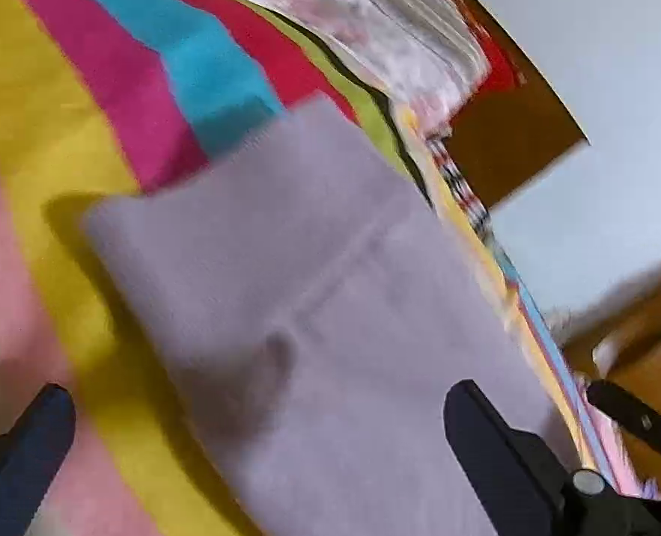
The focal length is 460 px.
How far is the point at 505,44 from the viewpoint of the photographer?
4.427 feet

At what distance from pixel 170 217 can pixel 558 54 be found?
63.44 inches

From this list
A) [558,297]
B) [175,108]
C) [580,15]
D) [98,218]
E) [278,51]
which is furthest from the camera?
[558,297]

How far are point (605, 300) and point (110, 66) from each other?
5.849 ft

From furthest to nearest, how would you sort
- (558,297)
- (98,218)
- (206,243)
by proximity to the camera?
(558,297) → (206,243) → (98,218)

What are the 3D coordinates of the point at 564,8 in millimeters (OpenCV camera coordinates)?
(831, -861, 1253)

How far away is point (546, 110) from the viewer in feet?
4.53

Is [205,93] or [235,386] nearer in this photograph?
[235,386]

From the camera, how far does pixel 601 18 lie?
3.984 feet

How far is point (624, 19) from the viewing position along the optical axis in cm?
118.0

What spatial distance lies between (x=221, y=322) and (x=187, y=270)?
0.02m

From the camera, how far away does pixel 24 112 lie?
0.431 ft

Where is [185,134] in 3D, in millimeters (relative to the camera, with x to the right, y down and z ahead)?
(-59, -55, 179)

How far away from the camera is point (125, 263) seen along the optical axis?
12.5 cm

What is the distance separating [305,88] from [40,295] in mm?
198

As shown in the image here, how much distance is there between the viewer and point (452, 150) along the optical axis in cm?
154.4

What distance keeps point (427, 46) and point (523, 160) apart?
0.60 meters

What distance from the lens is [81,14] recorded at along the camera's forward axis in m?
0.18

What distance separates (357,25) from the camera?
1036 millimetres

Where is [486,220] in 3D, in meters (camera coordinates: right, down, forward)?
(0.528, -0.155, 1.501)

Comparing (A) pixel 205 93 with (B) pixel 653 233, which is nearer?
(A) pixel 205 93

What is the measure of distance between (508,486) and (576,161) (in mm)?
1626

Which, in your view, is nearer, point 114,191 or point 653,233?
point 114,191
